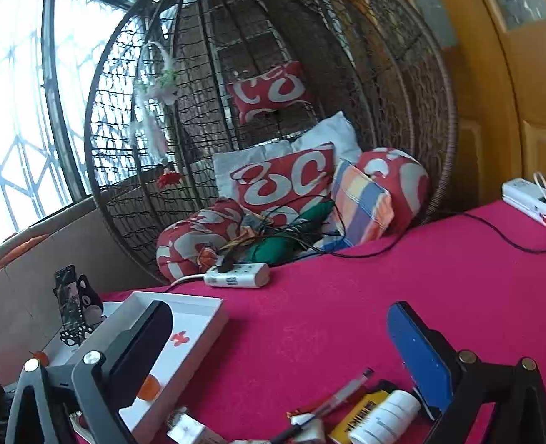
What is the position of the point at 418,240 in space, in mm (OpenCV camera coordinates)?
(261, 32, 407)

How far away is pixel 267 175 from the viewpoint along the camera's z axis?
2.958 feet

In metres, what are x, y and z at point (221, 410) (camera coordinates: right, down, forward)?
(-0.062, 0.219, 0.237)

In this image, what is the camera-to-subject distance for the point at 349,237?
1.737 feet

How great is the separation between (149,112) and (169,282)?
1.622ft

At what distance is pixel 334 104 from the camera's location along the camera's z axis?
0.933m

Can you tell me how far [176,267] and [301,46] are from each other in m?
0.888

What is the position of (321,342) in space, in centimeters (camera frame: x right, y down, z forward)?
(6.0, 15.2, 29.6)

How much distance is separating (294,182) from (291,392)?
0.718 m

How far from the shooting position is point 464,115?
0.483 m

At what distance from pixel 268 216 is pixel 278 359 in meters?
0.604

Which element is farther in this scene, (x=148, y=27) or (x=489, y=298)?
(x=148, y=27)

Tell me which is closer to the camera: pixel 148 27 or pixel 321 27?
pixel 148 27

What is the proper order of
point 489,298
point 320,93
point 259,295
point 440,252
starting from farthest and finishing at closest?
point 320,93 → point 259,295 → point 440,252 → point 489,298

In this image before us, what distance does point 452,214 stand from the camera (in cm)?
43.3

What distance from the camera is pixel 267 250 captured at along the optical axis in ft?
1.975

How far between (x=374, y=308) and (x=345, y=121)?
75.8 centimetres

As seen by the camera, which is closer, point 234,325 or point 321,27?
point 234,325

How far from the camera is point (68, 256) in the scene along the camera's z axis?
23.06 inches

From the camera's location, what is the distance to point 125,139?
73.4 centimetres

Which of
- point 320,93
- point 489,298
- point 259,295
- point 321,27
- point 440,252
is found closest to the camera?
point 489,298

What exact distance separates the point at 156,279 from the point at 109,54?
0.679 m

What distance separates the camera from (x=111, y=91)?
0.622 m
